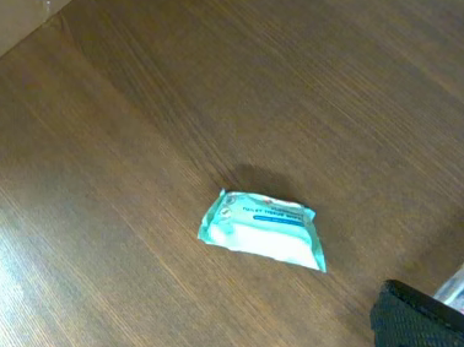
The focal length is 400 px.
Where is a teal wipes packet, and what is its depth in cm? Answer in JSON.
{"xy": [259, 224], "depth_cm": 38.8}
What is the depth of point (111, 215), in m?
0.457
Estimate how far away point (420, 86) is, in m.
0.465
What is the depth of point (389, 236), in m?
0.420
